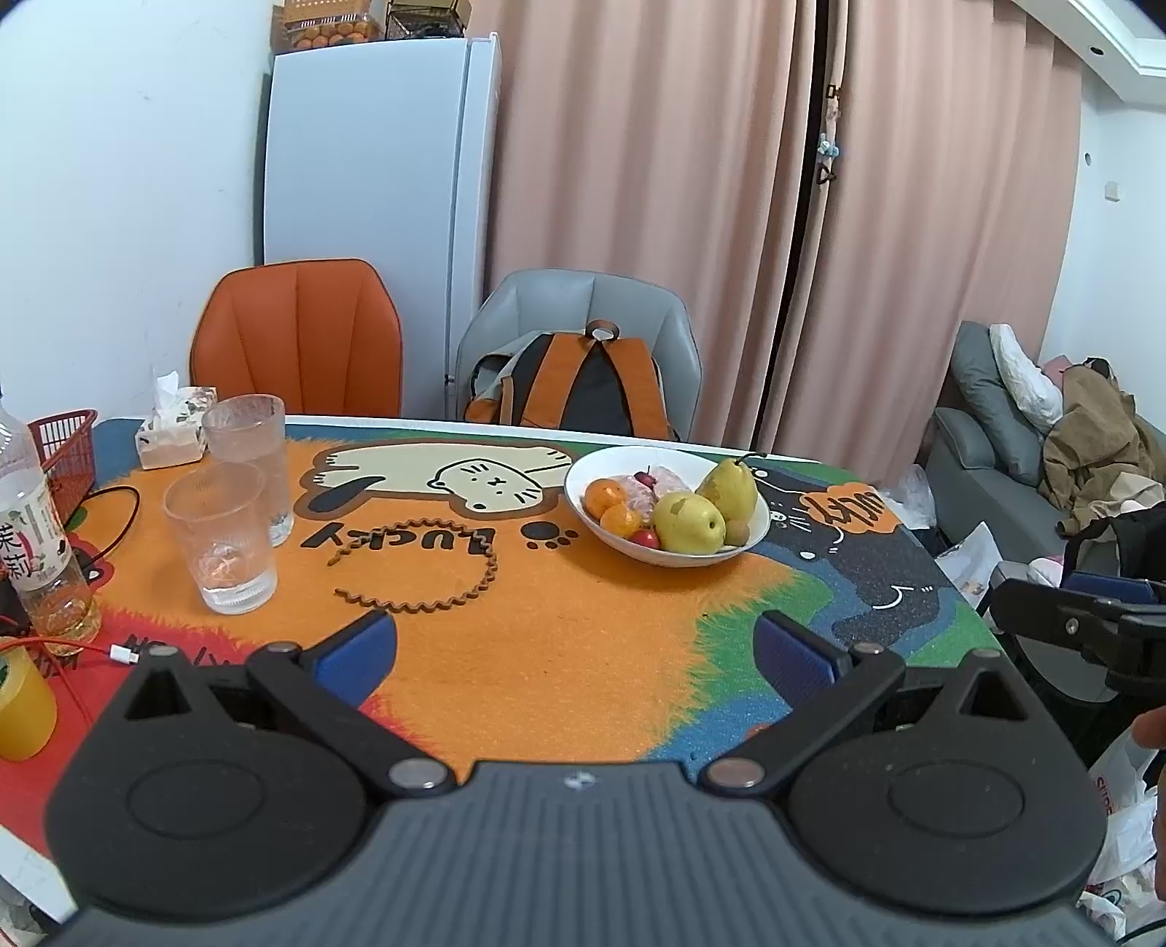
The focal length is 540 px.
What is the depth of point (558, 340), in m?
0.99
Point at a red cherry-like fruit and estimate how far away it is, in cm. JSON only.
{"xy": [643, 539], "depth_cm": 47.1}
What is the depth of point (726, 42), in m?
1.24
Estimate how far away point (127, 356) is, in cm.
68.4
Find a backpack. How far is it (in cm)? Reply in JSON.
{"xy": [576, 385], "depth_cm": 95.1}
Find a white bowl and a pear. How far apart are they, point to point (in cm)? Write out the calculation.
White bowl: at (583, 473), depth ≈ 56.0 cm
Pear: at (729, 486), depth ≈ 49.0 cm
Offset in the image plane ≈ 13.6 cm
Depth offset = 56.0 - 49.0 = 7.0 cm
Total distance = √(offset in the image plane² + depth offset²) = √(13.6² + 7.0²) = 15.3 cm
